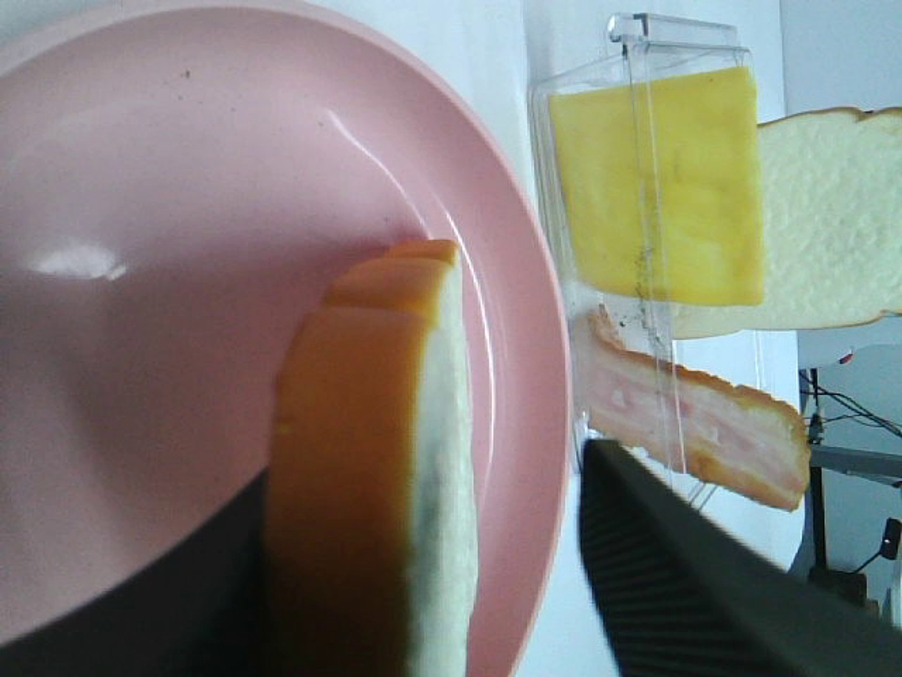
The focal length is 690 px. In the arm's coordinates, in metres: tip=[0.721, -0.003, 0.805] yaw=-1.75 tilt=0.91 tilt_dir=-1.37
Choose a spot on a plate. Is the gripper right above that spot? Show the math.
Plate: at (205, 155)
Spot straight below the gripper: (214, 425)
Offset right in the image: about -0.001 m
Offset up in the image: about 0.063 m
Image right, in the arm's axes = (cos(yaw), sin(yaw)) = (cos(-1.75), sin(-1.75)) = (-0.178, -0.984)
Image up, in the arm's axes = (-sin(yaw), cos(yaw)) = (0.984, -0.178)
Move = offset right * image right + offset up * image up = -0.001 * (-0.178, -0.984) + 0.063 * (0.984, -0.178) = (0.062, -0.010) m
Target = tip + move = (0.721, -0.003) + (0.062, -0.010) = (0.783, -0.013) m
Distance to move = sqrt(0.062^2 + (-0.010)^2) = 0.063 m
Lined up (within 0.02 m)? 0.063 >= 0.02, so no
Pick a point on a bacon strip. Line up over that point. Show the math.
Bacon strip: at (743, 436)
Spot straight below the gripper: (214, 425)
Offset right in the image: about 0.171 m
Offset up in the image: about -0.022 m
Image right, in the arm's axes = (cos(yaw), sin(yaw)) = (cos(-1.75), sin(-1.75)) = (-0.178, -0.984)
Image up, in the arm's axes = (-sin(yaw), cos(yaw)) = (0.984, -0.178)
Move = offset right * image right + offset up * image up = 0.171 * (-0.178, -0.984) + (-0.022) * (0.984, -0.178) = (-0.052, -0.164) m
Target = tip + move = (0.721, -0.003) + (-0.052, -0.164) = (0.669, -0.167) m
Distance to move = sqrt((-0.052)^2 + (-0.164)^2) = 0.172 m
Already lined up (within 0.02 m)? 0.172 >= 0.02, so no
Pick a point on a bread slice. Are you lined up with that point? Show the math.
Bread slice: at (832, 162)
Spot straight below the gripper: (214, 425)
Offset right in the image: about 0.265 m
Offset up in the image: about 0.088 m
Image right, in the arm's axes = (cos(yaw), sin(yaw)) = (cos(-1.75), sin(-1.75)) = (-0.178, -0.984)
Image up, in the arm's axes = (-sin(yaw), cos(yaw)) = (0.984, -0.178)
Move = offset right * image right + offset up * image up = 0.265 * (-0.178, -0.984) + 0.088 * (0.984, -0.178) = (0.039, -0.276) m
Target = tip + move = (0.721, -0.003) + (0.039, -0.276) = (0.760, -0.279) m
Distance to move = sqrt(0.039^2 + (-0.276)^2) = 0.279 m
Lined up (within 0.02 m)? 0.279 >= 0.02, so no
